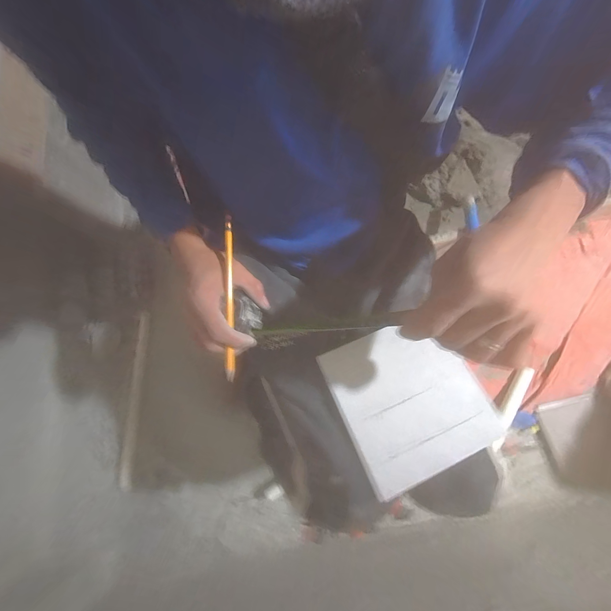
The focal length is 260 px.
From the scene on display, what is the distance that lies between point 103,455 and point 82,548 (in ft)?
0.617

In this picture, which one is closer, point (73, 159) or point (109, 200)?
point (73, 159)

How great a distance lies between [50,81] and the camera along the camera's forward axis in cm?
23.1

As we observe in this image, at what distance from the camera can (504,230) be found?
0.636 ft

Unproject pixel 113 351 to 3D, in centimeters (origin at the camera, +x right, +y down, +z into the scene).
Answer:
(-56.7, 13.5, 76.7)

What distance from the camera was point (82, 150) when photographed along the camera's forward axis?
0.710m

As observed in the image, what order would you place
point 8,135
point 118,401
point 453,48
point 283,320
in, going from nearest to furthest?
point 453,48
point 283,320
point 8,135
point 118,401

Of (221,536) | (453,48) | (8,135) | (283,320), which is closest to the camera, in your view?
(453,48)

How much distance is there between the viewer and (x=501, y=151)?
91.2 centimetres

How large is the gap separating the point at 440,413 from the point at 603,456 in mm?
732

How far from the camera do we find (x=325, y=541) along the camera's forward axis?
599 mm

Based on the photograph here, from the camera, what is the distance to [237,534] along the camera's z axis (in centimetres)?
63.0

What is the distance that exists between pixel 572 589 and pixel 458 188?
0.882 meters

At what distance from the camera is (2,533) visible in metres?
0.517

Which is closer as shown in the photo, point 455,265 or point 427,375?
point 455,265

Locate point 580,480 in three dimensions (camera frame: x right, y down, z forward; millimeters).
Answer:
(641, 408, 606)

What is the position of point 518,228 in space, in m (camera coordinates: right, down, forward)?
(0.159, -0.058, 0.194)

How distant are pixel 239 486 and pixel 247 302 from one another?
0.587 m

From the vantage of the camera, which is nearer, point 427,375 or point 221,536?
point 427,375

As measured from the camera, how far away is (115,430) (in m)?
0.699

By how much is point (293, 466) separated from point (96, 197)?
2.909 feet

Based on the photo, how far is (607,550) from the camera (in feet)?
1.526

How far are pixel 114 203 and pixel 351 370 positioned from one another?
2.981 feet
